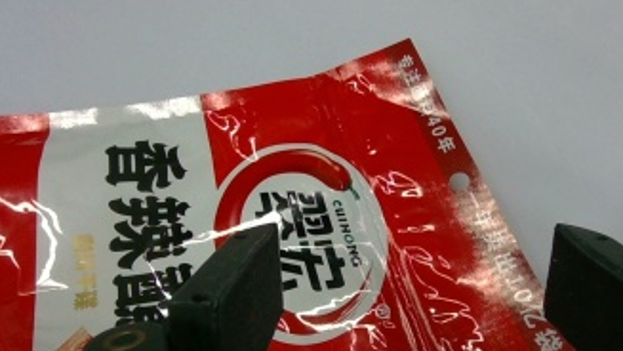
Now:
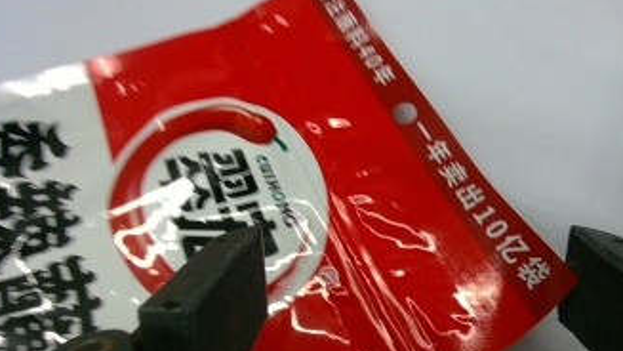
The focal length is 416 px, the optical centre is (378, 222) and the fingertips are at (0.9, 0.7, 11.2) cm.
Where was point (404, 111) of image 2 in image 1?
[460, 180]
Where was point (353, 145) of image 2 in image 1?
[414, 203]
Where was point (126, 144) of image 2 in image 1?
[229, 173]
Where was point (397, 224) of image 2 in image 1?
[443, 276]
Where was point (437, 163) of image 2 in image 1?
[482, 229]
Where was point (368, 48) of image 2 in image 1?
[435, 118]
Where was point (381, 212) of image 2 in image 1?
[431, 264]
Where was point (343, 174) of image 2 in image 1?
[403, 227]
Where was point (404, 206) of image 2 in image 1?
[450, 262]
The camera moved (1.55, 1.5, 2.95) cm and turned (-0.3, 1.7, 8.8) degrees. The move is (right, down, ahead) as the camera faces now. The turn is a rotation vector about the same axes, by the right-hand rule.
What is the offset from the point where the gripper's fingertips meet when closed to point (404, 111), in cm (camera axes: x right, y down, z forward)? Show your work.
Same point in image 1: (460, 180)
Lens distortion: small
With the camera's turn undone = (460, 180) rotated by (0.3, -1.7, -8.8) degrees = (440, 167)
Parallax in y = 167 - 111 = 56 px
Pixels from centre = 167 - 222 = -55 px
Depth = (focal length * move down - pixels from centre * move ahead) / parallax = (416 * 1.5 - (-55) * 2.95) / 56 = (624 - (-162.25)) / 56 = 786.25 / 56 = 14.0 cm
Right of the camera = (x - centre x) * depth / focal length = (404 - 378) * 14.0 / 416 = 0.9 cm
Down from the camera = (y - centre y) * depth / focal length = (111 - 222) * 14.0 / 416 = -3.7 cm
Offset = (right, down, depth) - fingertips = (0.9, -3.7, 14.0) - (0.9, 0.7, 11.2) = (0.0, -4.4, 2.8) cm
Between the fingers? no
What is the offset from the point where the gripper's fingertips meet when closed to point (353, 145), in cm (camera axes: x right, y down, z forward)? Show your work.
Same point in image 1: (414, 203)
Lens distortion: small
With the camera's turn undone = (414, 203) rotated by (0.3, -1.7, -8.8) degrees = (398, 197)
Parallax in y = 197 - 145 = 52 px
Pixels from centre = 197 - 222 = -25 px
Depth = (focal length * move down - pixels from centre * move ahead) / parallax = (416 * 1.5 - (-25) * 2.95) / 52 = (624 - (-73.75)) / 52 = 697.75 / 52 = 13.4 cm
Right of the camera = (x - centre x) * depth / focal length = (353 - 378) * 13.4 / 416 = -0.8 cm
Down from the camera = (y - centre y) * depth / focal length = (145 - 222) * 13.4 / 416 = -2.5 cm
Offset = (right, down, depth) - fingertips = (-0.8, -2.5, 13.4) - (0.9, 0.7, 11.2) = (-1.7, -3.2, 2.2) cm
Between the fingers? no
